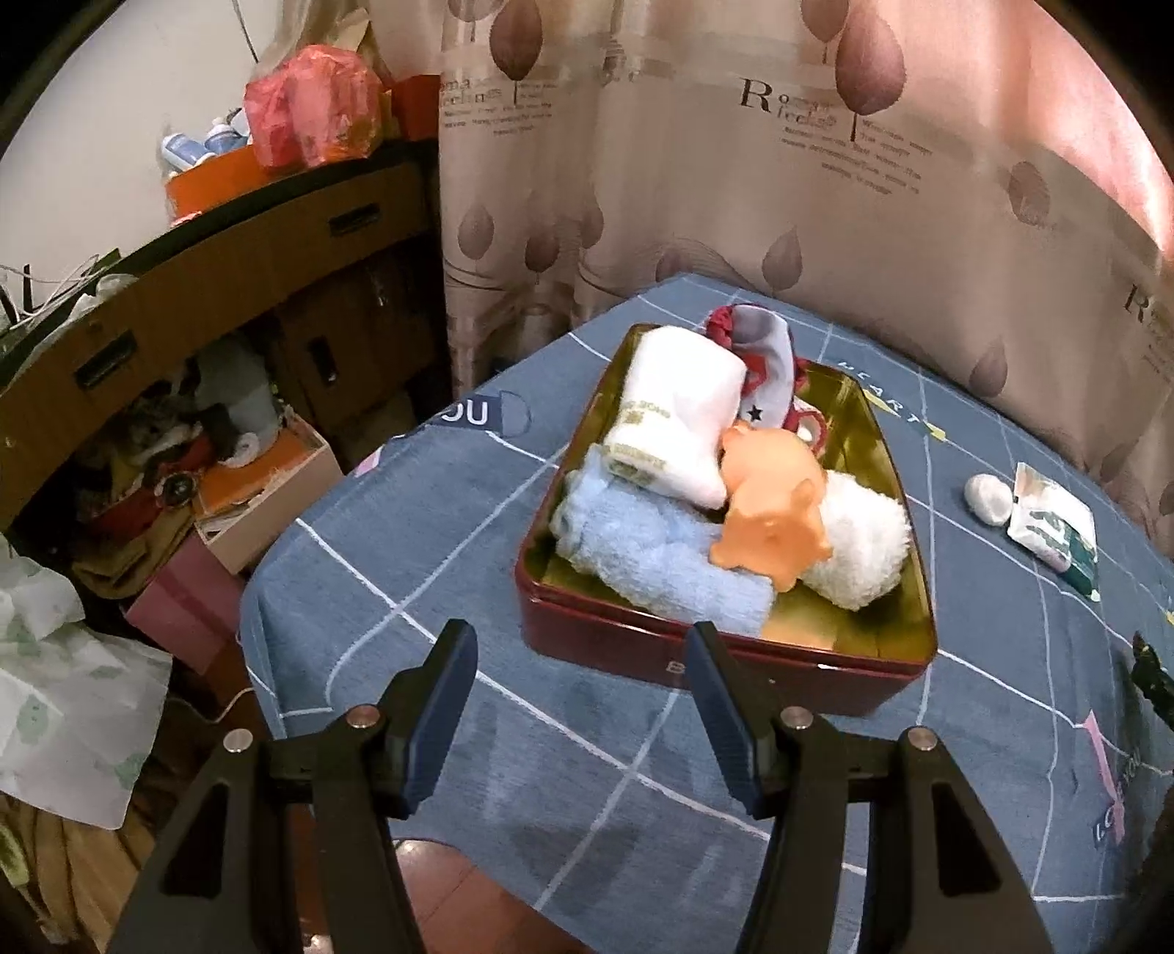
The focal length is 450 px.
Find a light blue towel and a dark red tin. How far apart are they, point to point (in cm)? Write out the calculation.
Light blue towel: at (645, 550), depth ≈ 18.5 cm
Dark red tin: at (663, 649), depth ≈ 15.4 cm
Offset across the image ≈ 3.3 cm
Depth offset = 18.5 - 15.4 = 3.1 cm
Straight-line distance = sqrt(offset across the image^2 + depth offset^2) = sqrt(3.3^2 + 3.1^2) = 4.5 cm
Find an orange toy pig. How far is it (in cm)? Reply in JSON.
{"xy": [770, 514], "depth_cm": 16.4}
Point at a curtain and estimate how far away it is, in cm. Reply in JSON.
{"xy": [734, 183], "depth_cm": 41.6}
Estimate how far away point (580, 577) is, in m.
0.210
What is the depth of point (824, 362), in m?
0.390
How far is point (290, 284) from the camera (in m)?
0.484
